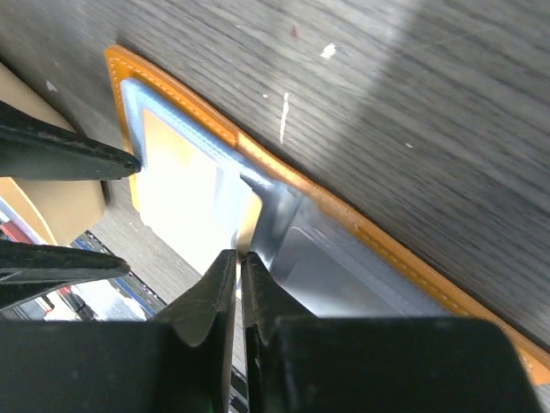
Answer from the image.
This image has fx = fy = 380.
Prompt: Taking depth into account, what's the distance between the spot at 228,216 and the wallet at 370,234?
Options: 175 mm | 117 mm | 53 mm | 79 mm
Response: 53 mm

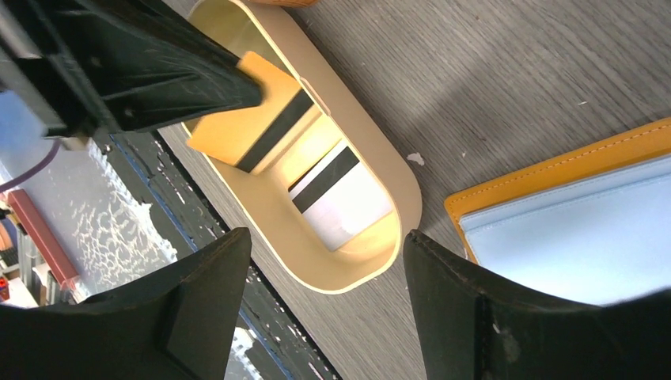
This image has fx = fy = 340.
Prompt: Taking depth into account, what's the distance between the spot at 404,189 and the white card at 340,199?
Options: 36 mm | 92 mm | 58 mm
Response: 58 mm

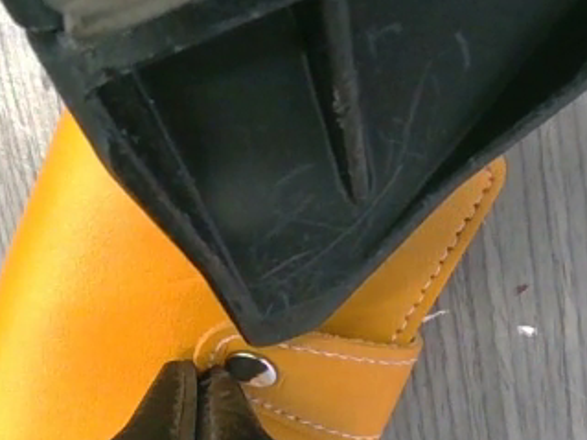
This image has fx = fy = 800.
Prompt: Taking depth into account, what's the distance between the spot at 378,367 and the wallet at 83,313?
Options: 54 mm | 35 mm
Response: 54 mm

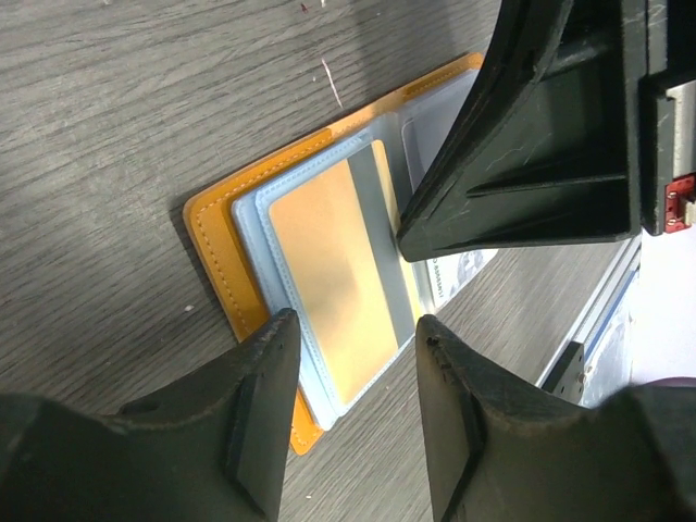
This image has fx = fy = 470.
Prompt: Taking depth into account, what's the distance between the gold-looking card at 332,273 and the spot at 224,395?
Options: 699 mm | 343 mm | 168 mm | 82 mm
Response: 82 mm

